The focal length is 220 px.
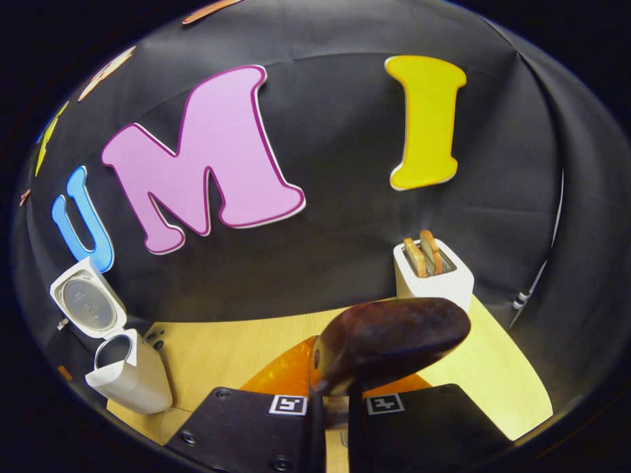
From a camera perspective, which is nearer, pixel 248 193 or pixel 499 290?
pixel 248 193

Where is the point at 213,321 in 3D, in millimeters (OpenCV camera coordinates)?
(-322, 295, 580)

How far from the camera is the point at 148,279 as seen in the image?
0.44 meters

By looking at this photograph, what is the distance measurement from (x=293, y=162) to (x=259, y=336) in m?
0.49

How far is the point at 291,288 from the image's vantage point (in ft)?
1.63

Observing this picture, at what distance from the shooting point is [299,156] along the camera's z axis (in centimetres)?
31.6

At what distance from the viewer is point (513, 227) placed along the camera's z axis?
1.169 ft

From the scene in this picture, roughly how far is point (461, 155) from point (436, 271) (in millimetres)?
269

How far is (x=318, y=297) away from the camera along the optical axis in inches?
20.59

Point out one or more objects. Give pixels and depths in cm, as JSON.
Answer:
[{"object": "dark wooden spoon", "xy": [390, 343], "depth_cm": 4.6}, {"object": "white chopstick holder", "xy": [433, 281], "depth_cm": 32.2}]

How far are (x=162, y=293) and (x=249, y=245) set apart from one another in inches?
13.62

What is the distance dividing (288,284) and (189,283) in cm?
24.8

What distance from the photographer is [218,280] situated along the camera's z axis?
0.46m

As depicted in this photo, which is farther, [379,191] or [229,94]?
[379,191]

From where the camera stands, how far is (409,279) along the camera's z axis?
356 mm

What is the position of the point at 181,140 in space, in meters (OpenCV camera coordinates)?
(-0.213, -0.174, 0.265)

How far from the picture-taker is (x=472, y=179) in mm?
357

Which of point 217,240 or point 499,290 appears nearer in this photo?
point 217,240
